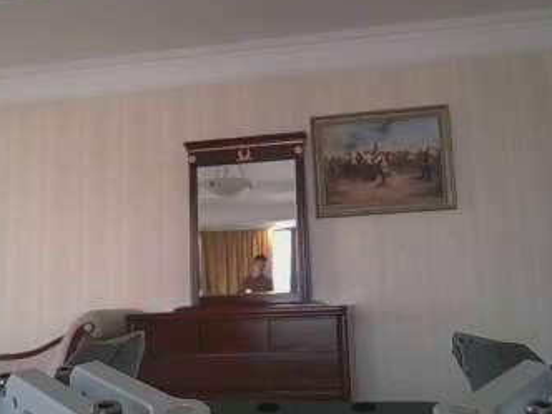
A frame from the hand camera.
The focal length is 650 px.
1. If I'm looking through this camera, how far away is the spot at (165, 208)? A rough figure will do. Reply in plain English.
From where the picture was taken, the spot at (165, 208) is about 3.9 metres away.
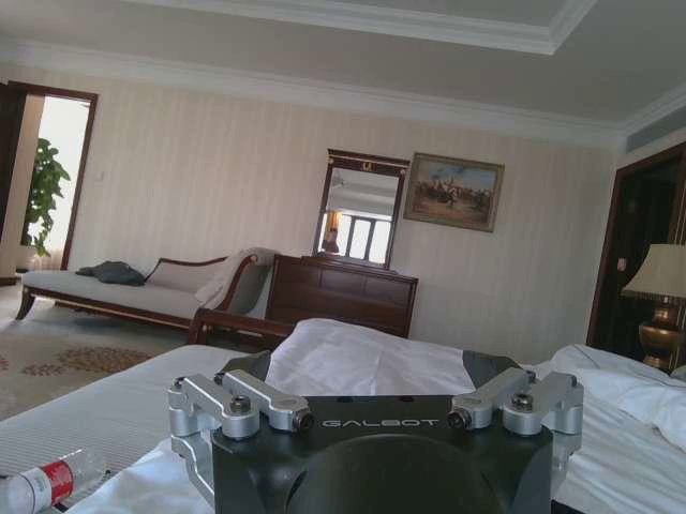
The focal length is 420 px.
2. If I'm looking through this camera, how far away is the spot at (198, 41)? A rough figure will do. Reply in plain English.
From where the picture was taken, the spot at (198, 41) is about 3.4 metres away.
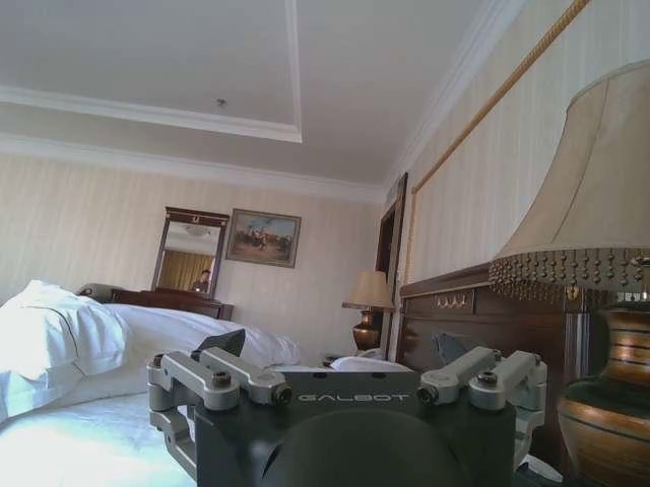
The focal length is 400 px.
3. If I'm looking through this camera, how far away is the spot at (291, 89)? A rough figure will do. Reply in plain English.
From where the picture was taken, the spot at (291, 89) is about 3.1 metres away.
